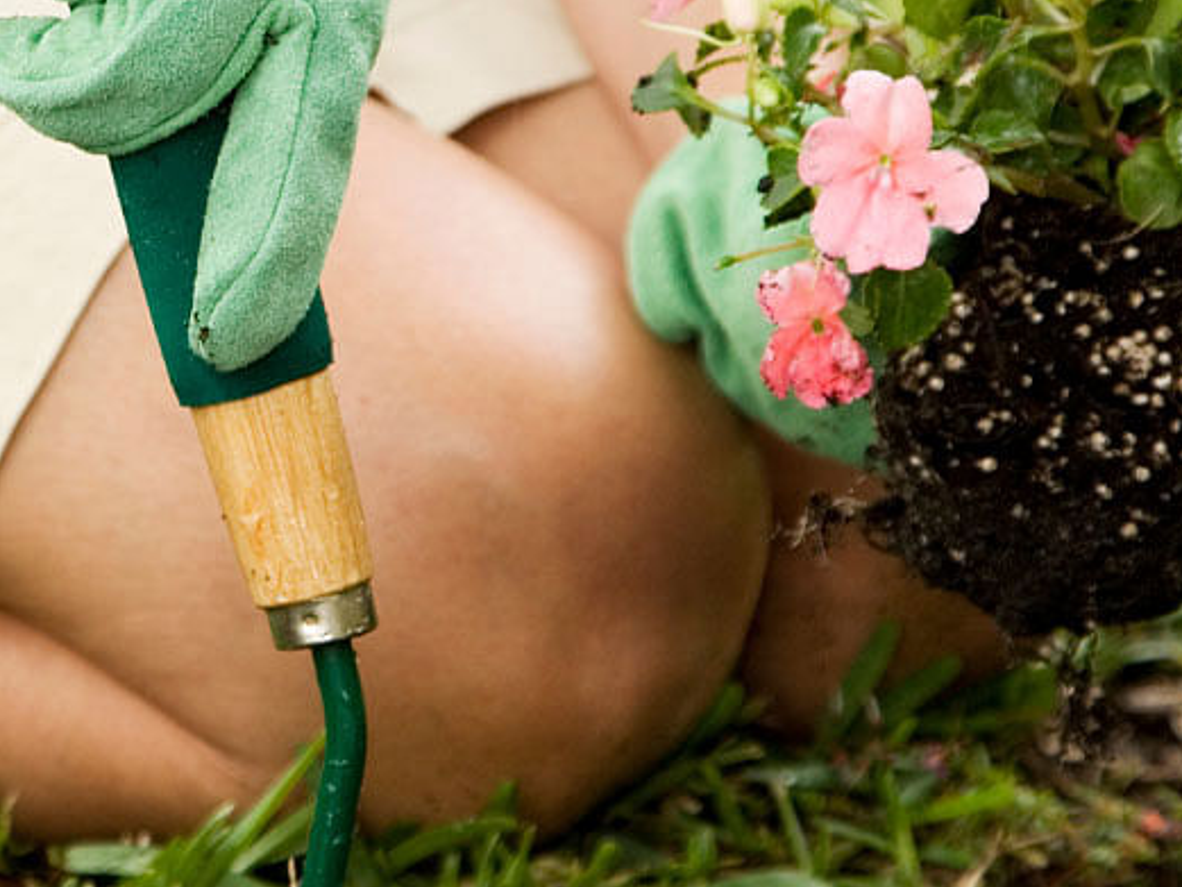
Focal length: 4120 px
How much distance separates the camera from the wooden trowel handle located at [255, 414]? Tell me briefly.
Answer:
Somewhere near 855 mm.
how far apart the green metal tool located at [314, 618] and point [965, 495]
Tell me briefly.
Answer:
Just about 174 mm.
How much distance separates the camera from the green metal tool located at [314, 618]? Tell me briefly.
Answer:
The green metal tool located at [314, 618] sits about 862 mm away.
